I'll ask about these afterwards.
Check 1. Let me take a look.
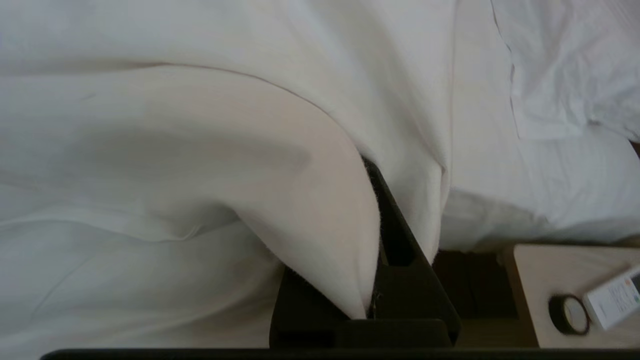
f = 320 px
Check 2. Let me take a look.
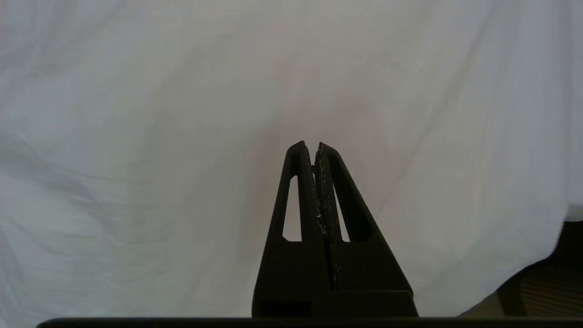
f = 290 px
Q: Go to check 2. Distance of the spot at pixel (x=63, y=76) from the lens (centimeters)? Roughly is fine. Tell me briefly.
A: The depth is 21 centimetres.
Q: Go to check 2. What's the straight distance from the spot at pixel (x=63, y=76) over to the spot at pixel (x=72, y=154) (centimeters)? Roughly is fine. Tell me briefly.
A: The distance is about 6 centimetres.
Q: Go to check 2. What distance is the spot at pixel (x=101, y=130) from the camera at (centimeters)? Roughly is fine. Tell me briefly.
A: It's about 23 centimetres away.
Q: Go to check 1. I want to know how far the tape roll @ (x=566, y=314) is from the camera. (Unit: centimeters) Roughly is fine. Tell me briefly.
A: That's 46 centimetres.
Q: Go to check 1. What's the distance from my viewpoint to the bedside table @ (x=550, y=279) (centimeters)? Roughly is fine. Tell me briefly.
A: I'd estimate 50 centimetres.
